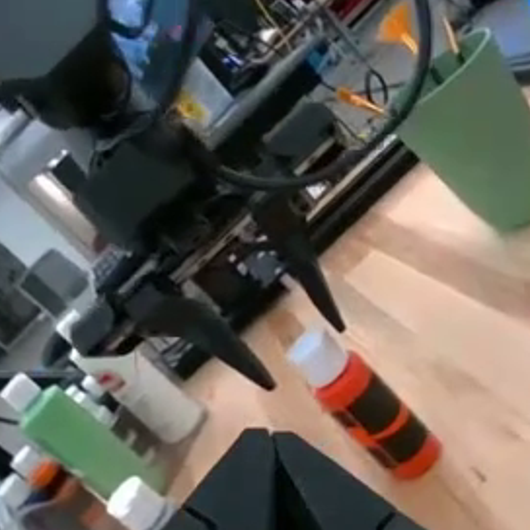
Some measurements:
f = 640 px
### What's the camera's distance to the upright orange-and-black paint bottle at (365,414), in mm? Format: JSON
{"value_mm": 336}

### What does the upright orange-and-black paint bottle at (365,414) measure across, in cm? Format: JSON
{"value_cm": 3.2}

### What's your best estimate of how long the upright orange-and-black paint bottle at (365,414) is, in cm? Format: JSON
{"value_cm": 10.3}

